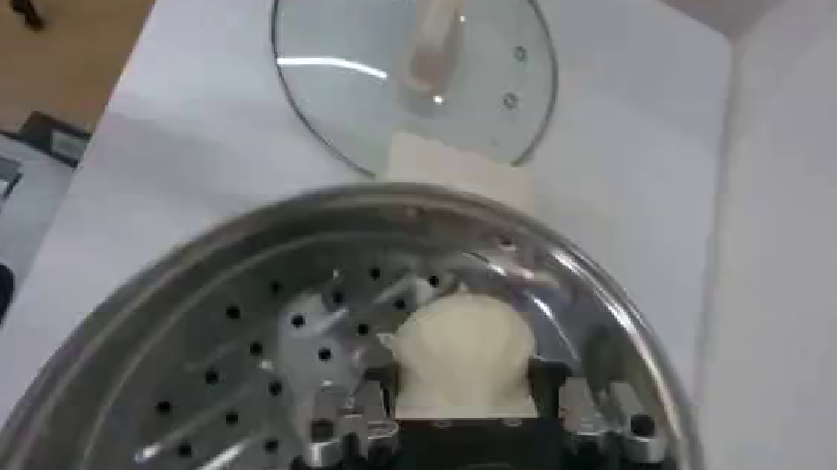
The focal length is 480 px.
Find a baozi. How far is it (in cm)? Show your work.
Pixel: (465, 351)
Edges: (395, 355), (534, 352)
Span in the image = √((534 - 395)² + (355 - 352)²) = 139 px
Physical span ≈ 5.6 cm
Depth = focal length × physical span / span in the image = 480 × 5.6 / 139 = 19.3 cm
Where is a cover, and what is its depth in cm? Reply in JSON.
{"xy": [411, 71], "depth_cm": 43.2}
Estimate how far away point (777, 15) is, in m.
0.56
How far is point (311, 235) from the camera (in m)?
0.25
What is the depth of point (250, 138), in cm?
41.9
